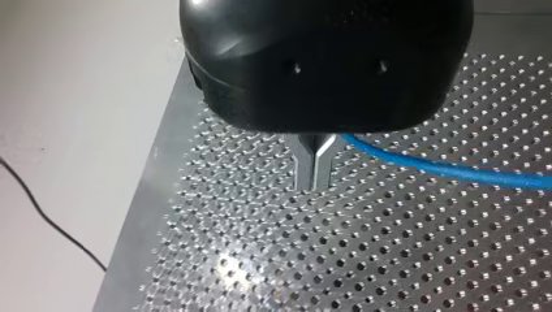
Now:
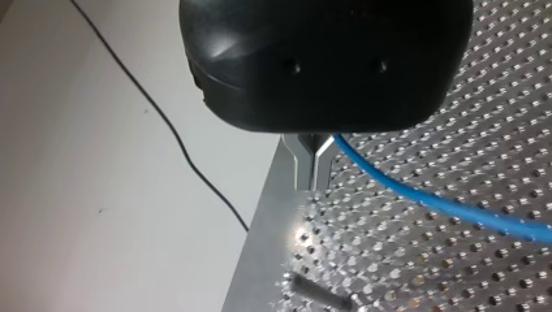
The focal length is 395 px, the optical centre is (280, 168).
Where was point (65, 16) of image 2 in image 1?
out of view
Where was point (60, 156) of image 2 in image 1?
out of view
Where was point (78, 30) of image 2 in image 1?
out of view
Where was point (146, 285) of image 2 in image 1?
out of view
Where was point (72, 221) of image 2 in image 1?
out of view
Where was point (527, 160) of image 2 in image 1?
[341, 196]
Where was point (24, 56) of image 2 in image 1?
out of view
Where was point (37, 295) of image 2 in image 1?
out of view
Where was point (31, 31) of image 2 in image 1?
out of view
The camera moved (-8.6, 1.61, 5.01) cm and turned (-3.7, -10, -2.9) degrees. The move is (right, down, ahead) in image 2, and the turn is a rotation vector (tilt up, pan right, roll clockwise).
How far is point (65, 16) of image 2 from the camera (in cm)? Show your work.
Match in image 1: out of view, so can't triangulate
Depth: about 188.3 cm
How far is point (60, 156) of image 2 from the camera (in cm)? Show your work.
Match in image 1: out of view, so can't triangulate
Depth: about 152.4 cm
